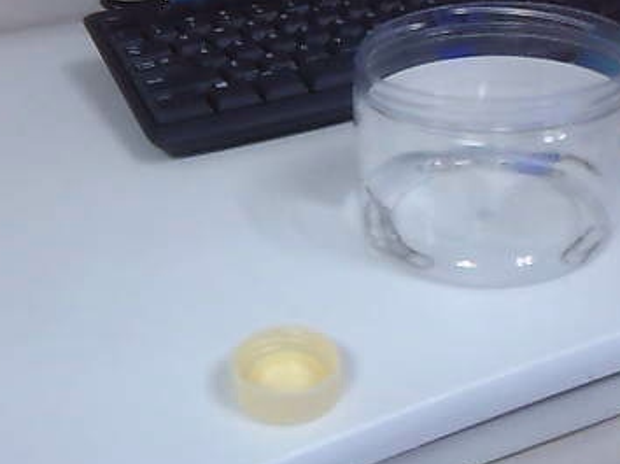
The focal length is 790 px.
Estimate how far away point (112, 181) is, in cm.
35.8
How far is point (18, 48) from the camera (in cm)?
50.6
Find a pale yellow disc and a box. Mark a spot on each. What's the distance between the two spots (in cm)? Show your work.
Pale yellow disc: pixel (286, 375), depth: about 24.1 cm
Box: pixel (498, 142), depth: about 25.8 cm
Offset in the image plane: about 10.1 cm
Depth offset = 25.8 - 24.1 = 1.7 cm
Distance = sqrt(offset in the image plane^2 + depth offset^2) = sqrt(10.1^2 + 1.7^2) = 10.2 cm
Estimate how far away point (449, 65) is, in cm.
30.2
